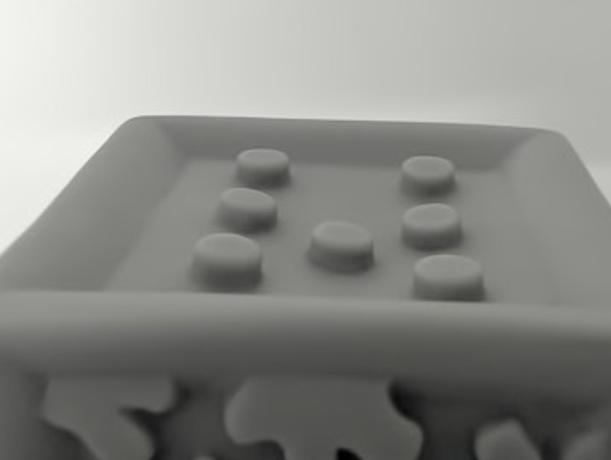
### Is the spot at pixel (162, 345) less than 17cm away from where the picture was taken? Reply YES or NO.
YES.

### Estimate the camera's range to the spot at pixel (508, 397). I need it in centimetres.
Somewhere near 7.2cm.

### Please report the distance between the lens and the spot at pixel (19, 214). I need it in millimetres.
The depth is 231mm.

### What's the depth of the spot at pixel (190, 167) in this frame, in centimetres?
Maybe 10.1cm.

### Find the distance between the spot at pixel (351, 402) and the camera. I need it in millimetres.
Roughly 72mm.

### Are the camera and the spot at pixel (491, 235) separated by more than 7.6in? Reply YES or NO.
NO.

